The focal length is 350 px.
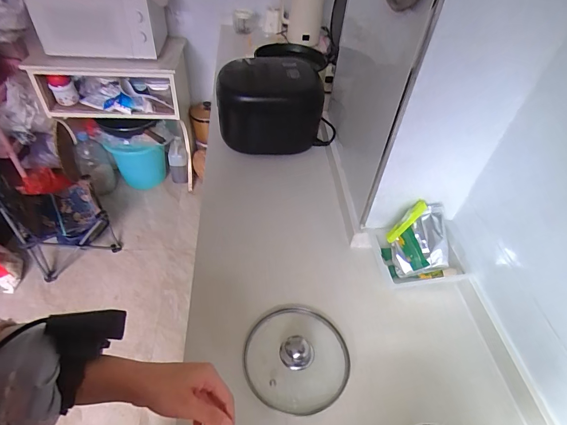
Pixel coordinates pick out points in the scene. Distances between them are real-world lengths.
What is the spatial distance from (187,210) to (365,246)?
116.8cm

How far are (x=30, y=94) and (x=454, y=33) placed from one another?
1.579 meters

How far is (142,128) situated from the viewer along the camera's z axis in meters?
1.573

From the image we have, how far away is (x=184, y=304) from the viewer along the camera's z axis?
141.3 centimetres

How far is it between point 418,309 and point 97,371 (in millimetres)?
530

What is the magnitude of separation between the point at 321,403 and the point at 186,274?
1.097 m

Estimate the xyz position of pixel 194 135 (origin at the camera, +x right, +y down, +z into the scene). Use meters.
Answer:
(-0.466, -0.404, 1.836)

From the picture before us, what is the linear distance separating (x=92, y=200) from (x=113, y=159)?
28.4 cm

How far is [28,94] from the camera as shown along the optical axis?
1.412 m

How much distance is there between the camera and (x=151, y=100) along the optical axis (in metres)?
1.507

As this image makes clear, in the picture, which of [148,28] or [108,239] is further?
[108,239]

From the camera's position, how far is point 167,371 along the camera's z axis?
369mm

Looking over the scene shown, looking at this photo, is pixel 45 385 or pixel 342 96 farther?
pixel 342 96

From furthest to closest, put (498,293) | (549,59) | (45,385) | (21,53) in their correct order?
(21,53), (498,293), (549,59), (45,385)

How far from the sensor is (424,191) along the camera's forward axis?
692 mm

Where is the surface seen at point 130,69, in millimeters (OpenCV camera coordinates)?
(-616, -575, 1408)

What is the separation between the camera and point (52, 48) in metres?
1.319

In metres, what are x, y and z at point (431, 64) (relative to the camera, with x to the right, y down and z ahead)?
(0.216, -0.216, 0.512)

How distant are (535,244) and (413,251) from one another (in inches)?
7.68

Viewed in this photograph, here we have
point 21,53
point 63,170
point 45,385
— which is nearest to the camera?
point 45,385

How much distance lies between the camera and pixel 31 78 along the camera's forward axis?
1319 mm

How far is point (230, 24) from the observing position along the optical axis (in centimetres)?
169.5
